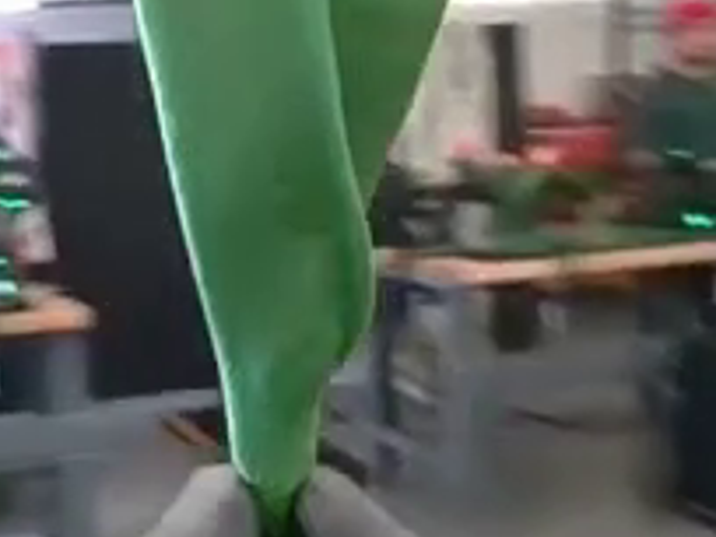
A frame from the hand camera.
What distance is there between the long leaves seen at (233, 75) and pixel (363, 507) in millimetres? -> Roughly 39 mm.
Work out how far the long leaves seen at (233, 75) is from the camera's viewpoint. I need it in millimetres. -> It's about 100 mm away.
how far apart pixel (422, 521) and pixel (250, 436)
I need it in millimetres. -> Straight line: 3785 mm.
